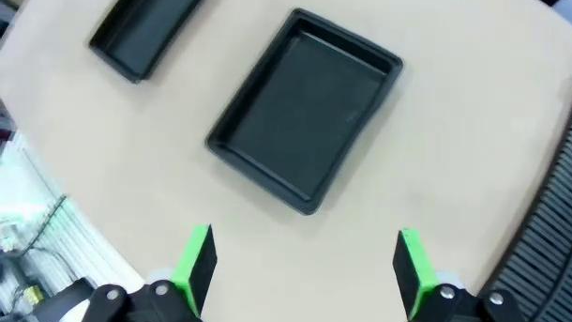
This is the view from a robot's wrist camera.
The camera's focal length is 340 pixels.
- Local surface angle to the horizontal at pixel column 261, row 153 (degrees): 2 deg
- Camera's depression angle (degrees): 77 deg
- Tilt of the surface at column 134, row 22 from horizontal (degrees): 2 deg
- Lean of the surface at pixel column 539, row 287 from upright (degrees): 88 deg
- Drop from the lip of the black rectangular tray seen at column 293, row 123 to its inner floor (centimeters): 2.8 cm
